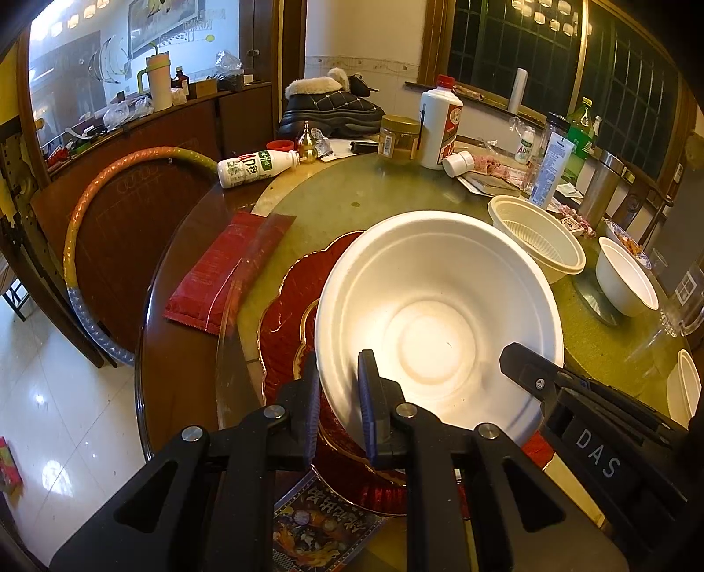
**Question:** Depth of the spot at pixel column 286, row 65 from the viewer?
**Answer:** 120.6cm.

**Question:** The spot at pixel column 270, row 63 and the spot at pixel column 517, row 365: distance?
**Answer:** 167.8cm.

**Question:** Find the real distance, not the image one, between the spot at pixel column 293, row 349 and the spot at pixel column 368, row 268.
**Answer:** 6.2cm.

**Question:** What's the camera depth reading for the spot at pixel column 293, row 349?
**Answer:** 15.1cm.

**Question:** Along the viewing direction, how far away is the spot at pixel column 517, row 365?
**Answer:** 11.8cm.

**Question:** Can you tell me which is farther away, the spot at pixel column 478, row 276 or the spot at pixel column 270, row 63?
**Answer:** The spot at pixel column 270, row 63.

